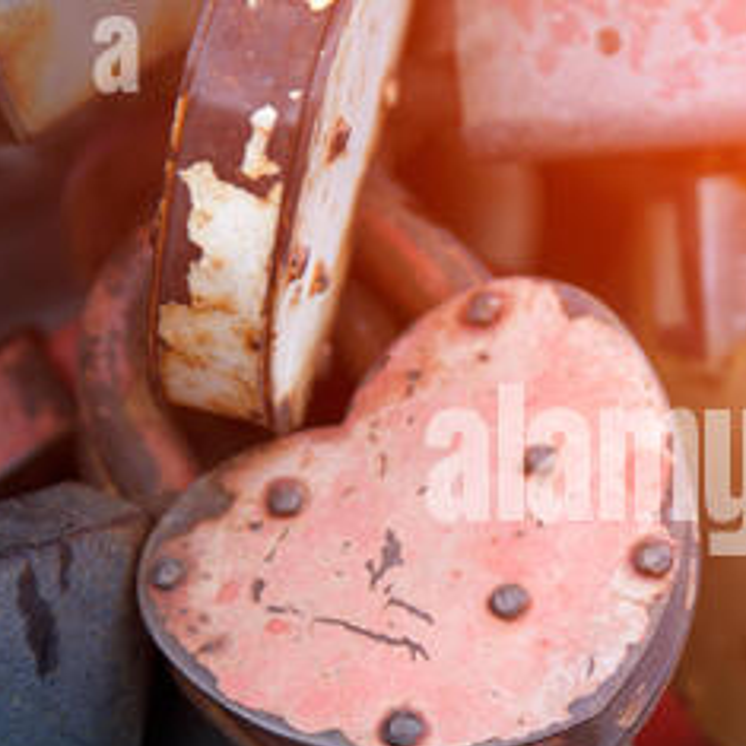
depth at the pink heart-shaped padlock seen at <446, 566>:
23.0 cm
